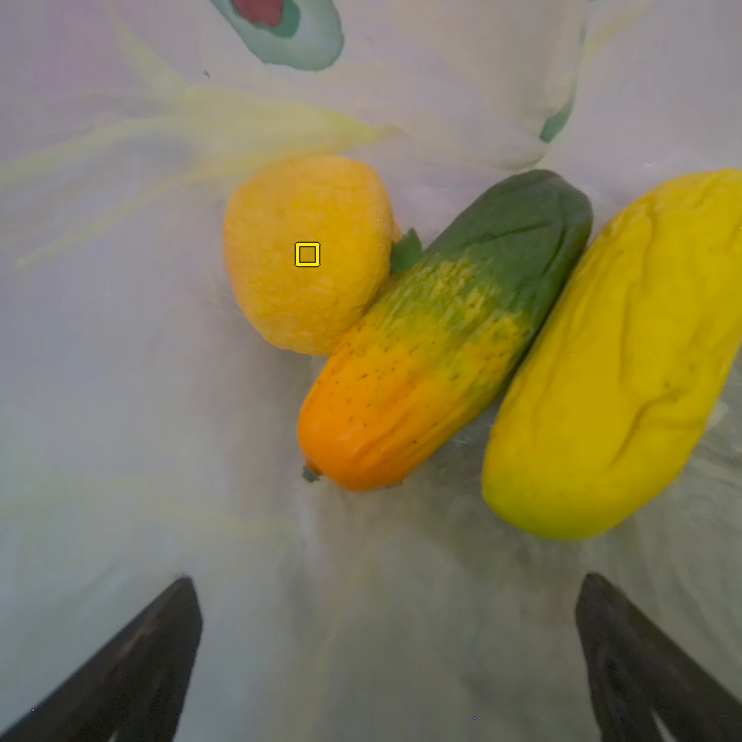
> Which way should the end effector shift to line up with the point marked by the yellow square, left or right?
left
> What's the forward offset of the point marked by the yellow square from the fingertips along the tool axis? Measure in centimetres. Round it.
6
